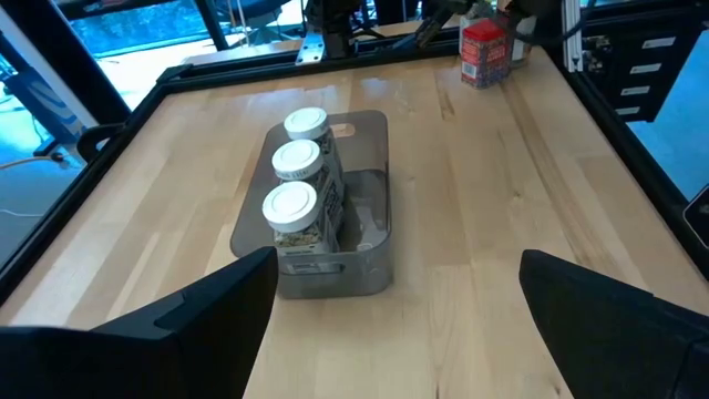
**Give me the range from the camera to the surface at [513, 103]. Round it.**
~20 inches

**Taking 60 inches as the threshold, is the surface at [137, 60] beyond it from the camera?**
yes

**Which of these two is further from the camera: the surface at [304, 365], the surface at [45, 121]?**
the surface at [45, 121]

